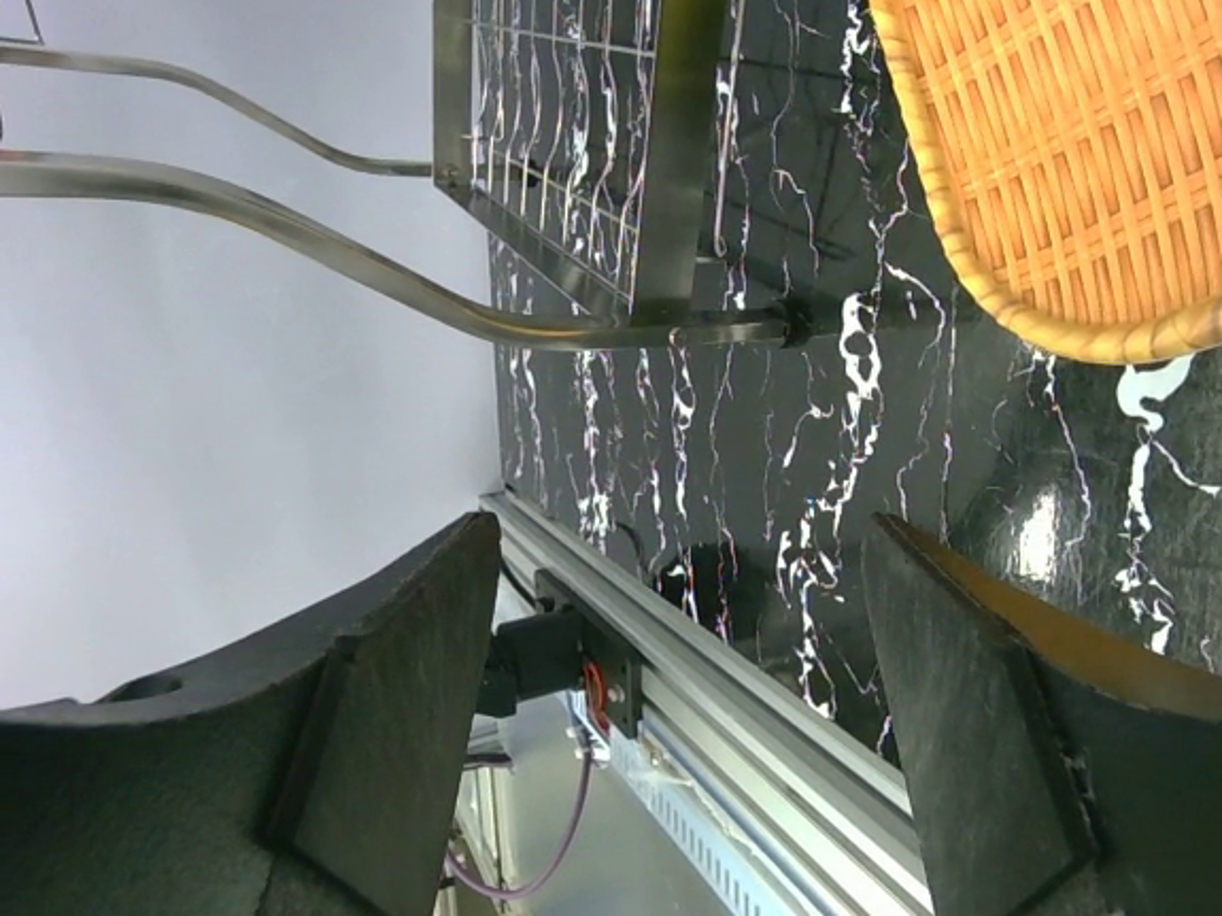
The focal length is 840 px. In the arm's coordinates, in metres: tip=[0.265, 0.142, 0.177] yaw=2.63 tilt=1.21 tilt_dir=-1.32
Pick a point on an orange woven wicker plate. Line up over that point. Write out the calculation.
Orange woven wicker plate: at (1127, 75)
Spot straight below the gripper: (1209, 448)
Offset right in the image ≈ -0.003 m
Offset up in the image ≈ 0.096 m
Image right, in the arm's axes = (cos(yaw), sin(yaw)) = (cos(2.63), sin(2.63)) = (-0.872, 0.490)
Image up, in the arm's axes = (-sin(yaw), cos(yaw)) = (-0.490, -0.872)
Move = offset right × image right + offset up × image up = -0.003 × (-0.872, 0.490) + 0.096 × (-0.490, -0.872) = (-0.044, -0.085) m
Target = tip + move = (0.265, 0.142) + (-0.044, -0.085) = (0.221, 0.057) m
Length of the move = √((-0.044)² + (-0.085)²) = 0.096 m
Lined up to begin with (within 0.02 m)? 0.096 ≥ 0.02, so no
